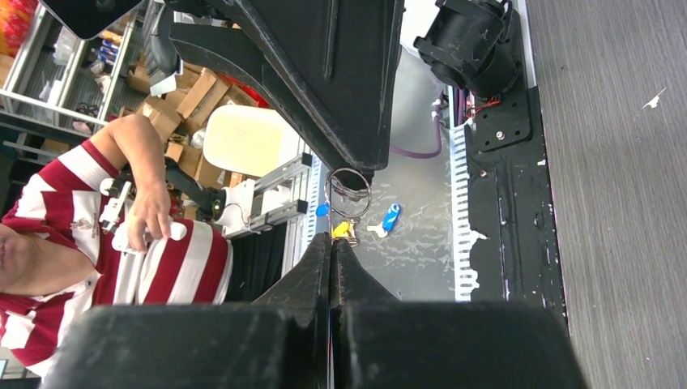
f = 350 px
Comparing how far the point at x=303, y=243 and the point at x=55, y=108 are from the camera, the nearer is the point at x=303, y=243.
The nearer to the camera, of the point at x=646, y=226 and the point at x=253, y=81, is the point at x=253, y=81.
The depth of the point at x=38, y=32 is 122.7 inches.
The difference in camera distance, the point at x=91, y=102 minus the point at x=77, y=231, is 98.0 inches.
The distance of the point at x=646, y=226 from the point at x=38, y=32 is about 171.9 inches.
